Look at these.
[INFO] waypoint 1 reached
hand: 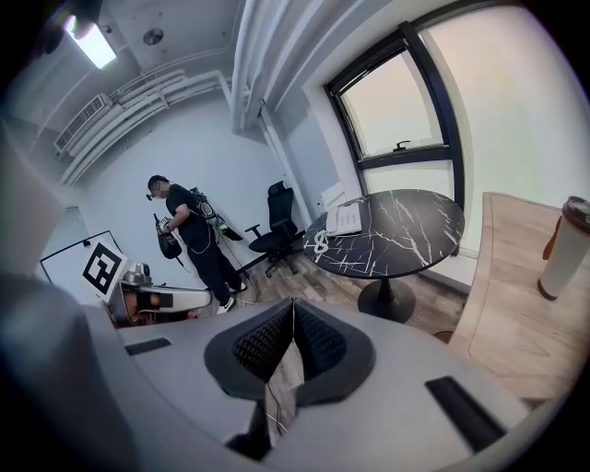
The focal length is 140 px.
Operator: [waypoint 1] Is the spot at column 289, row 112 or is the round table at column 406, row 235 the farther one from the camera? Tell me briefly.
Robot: The spot at column 289, row 112.
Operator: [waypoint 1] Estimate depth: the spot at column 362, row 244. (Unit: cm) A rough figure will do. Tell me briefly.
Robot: Roughly 51 centimeters from the viewpoint.
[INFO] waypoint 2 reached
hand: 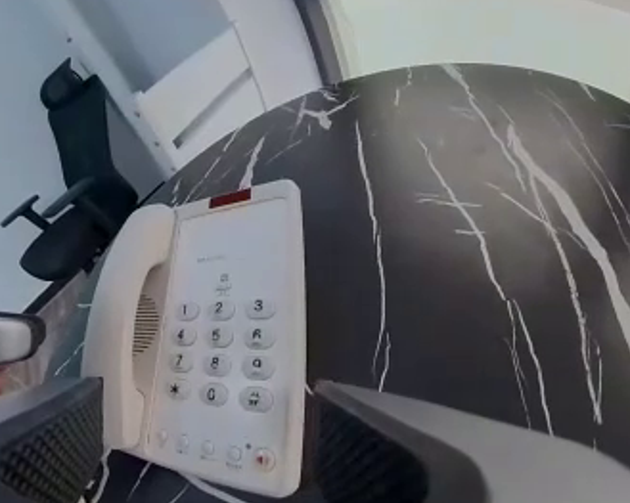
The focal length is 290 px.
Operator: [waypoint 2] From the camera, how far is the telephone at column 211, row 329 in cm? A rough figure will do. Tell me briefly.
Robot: It's 18 centimeters away.
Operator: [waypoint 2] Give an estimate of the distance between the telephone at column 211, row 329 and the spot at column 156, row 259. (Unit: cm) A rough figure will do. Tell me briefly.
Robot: Best guess: 8 centimeters.
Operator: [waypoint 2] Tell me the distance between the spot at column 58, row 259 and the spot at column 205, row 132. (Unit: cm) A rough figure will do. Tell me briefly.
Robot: roughly 86 centimeters
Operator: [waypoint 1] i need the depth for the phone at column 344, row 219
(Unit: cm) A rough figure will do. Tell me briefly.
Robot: Looks like 66 centimeters.
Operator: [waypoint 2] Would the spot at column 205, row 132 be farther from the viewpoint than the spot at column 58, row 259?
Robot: No
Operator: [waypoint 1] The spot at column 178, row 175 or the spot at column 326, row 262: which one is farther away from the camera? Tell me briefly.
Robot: The spot at column 178, row 175.
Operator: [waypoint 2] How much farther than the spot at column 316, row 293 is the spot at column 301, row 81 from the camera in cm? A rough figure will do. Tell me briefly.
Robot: Roughly 59 centimeters farther from the camera.
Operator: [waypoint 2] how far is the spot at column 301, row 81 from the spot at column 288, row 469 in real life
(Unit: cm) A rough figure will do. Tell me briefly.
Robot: approx 94 centimeters
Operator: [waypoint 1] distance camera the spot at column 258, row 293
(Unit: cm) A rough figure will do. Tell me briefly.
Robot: Somewhere near 158 centimeters.
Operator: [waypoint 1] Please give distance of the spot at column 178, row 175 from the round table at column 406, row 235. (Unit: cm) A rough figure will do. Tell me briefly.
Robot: Roughly 240 centimeters in a straight line.
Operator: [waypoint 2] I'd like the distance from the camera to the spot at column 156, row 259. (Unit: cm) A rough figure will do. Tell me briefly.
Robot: Maybe 20 centimeters.
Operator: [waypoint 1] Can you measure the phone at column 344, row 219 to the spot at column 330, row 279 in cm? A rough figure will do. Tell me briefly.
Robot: roughly 90 centimeters
